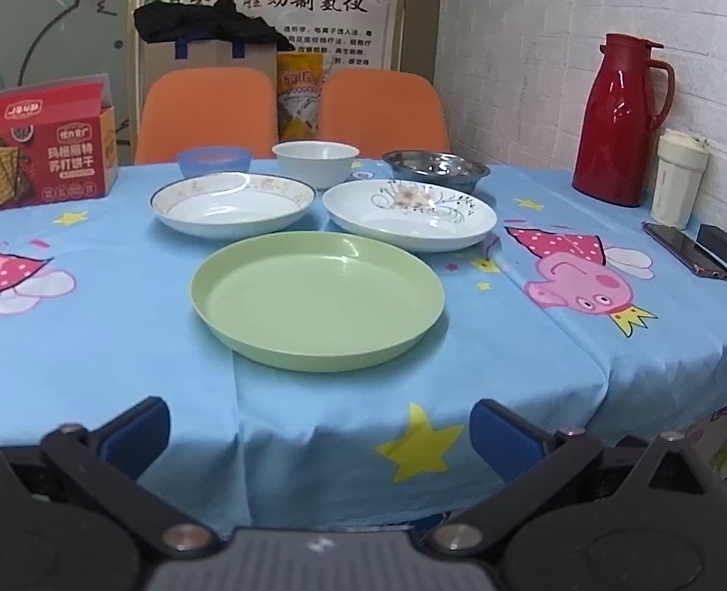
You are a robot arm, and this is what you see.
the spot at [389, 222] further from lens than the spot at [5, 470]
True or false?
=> True
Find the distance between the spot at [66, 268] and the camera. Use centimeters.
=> Roughly 35 cm
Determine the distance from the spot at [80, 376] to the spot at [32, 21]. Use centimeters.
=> Roughly 172 cm
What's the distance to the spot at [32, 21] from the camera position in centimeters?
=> Roughly 114 cm
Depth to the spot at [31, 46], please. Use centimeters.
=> Roughly 118 cm
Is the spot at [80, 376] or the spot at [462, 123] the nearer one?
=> The spot at [80, 376]
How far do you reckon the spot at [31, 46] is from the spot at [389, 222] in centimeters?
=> Roughly 164 cm
